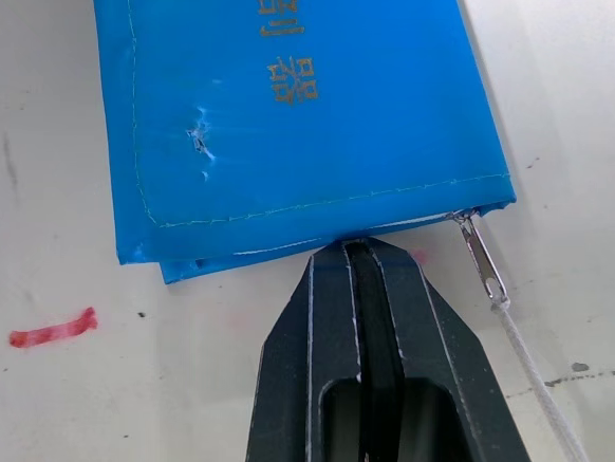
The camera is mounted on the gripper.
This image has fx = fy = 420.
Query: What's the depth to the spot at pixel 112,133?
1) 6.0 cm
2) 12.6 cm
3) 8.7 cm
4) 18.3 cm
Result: 3) 8.7 cm
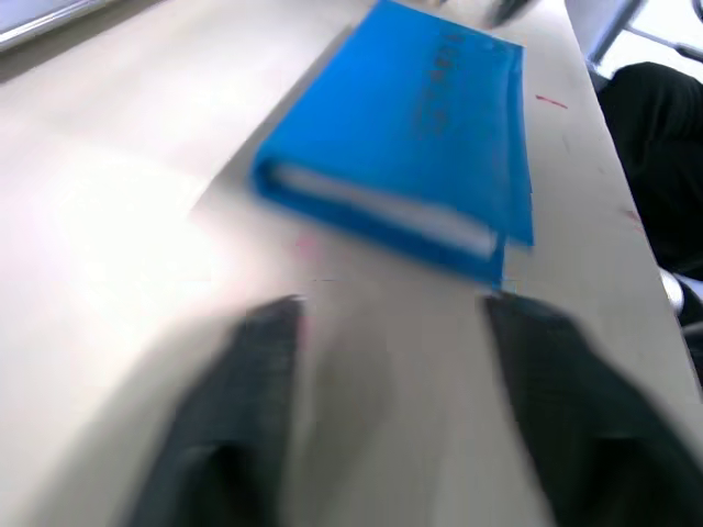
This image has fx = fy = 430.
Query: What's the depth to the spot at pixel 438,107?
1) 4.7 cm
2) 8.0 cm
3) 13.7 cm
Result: 3) 13.7 cm
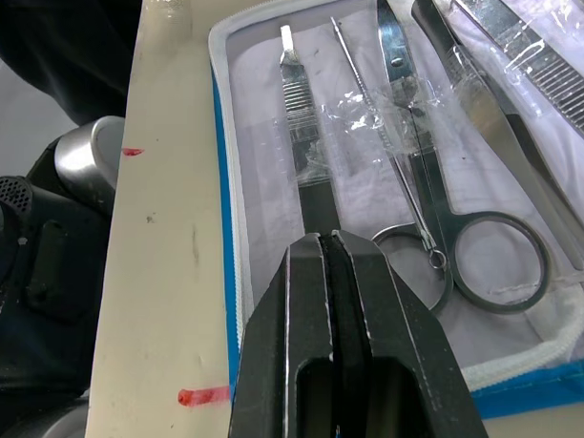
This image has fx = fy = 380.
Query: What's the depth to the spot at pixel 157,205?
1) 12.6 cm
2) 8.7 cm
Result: 1) 12.6 cm
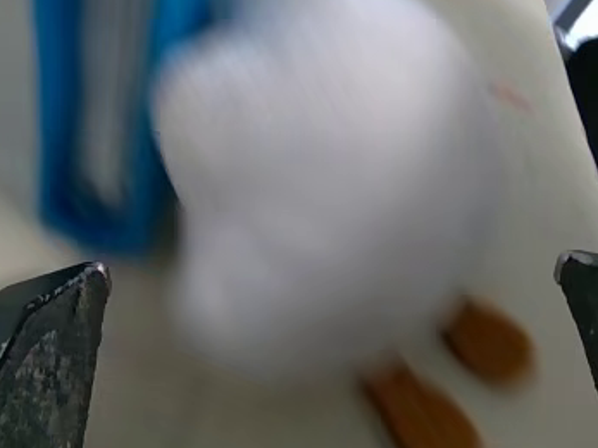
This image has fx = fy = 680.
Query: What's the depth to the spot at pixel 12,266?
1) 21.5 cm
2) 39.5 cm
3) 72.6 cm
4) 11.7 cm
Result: 4) 11.7 cm
